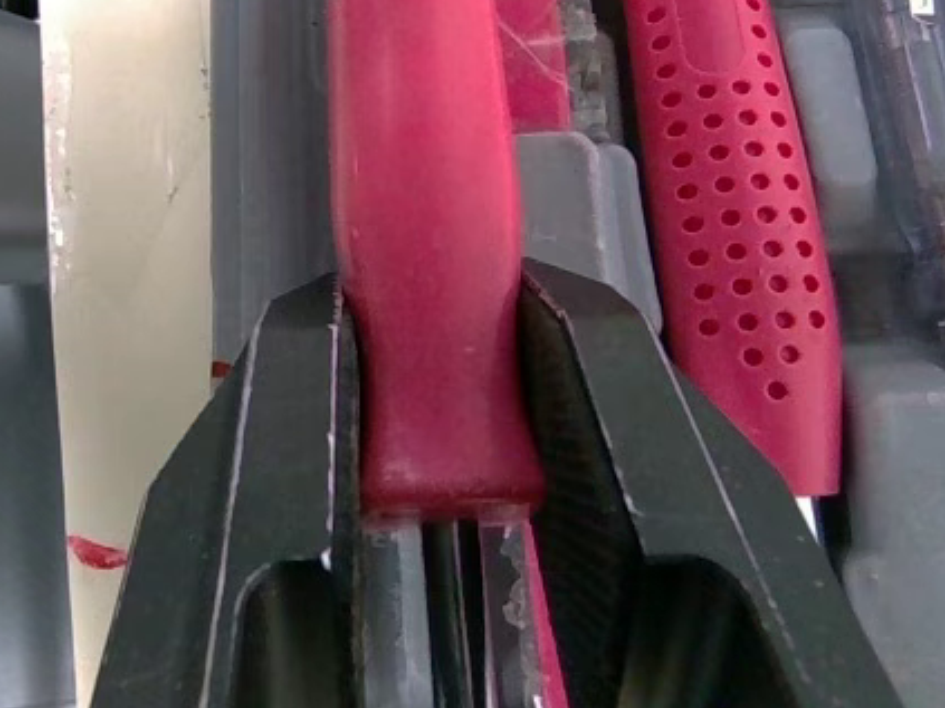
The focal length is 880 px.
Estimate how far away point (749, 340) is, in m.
0.112
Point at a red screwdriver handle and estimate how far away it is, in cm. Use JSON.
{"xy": [407, 88], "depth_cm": 9.5}
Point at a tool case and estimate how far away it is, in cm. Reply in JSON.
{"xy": [264, 41], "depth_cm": 13.3}
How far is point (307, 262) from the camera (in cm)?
12.6
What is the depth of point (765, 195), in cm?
11.5
